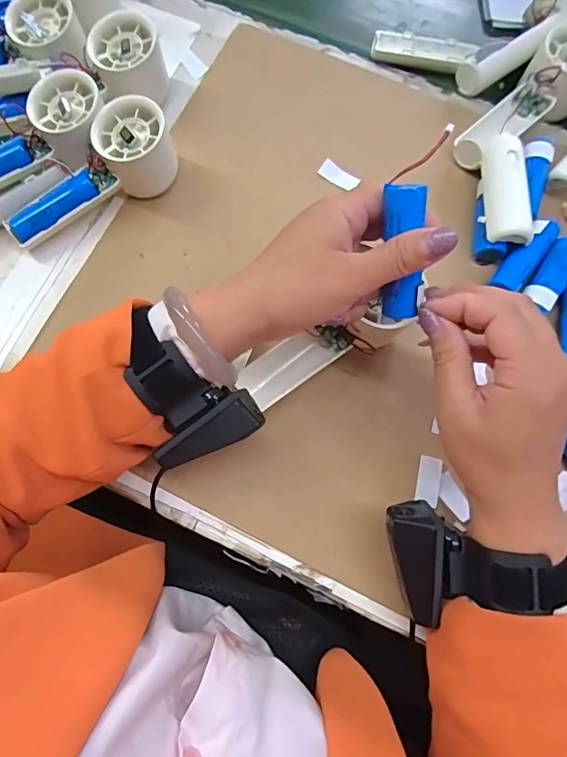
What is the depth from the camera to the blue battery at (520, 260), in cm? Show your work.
Edge pixels: (551, 220), (503, 289)
Actual span parallel to the image plane ≈ 6.6 cm
Span in the image = √((551 - 503)² + (289 - 220)²) = 84 px
Focal length ≈ 470 px
Depth = focal length × actual span / span in the image = 470 × 6.6 / 84 = 36.9 cm
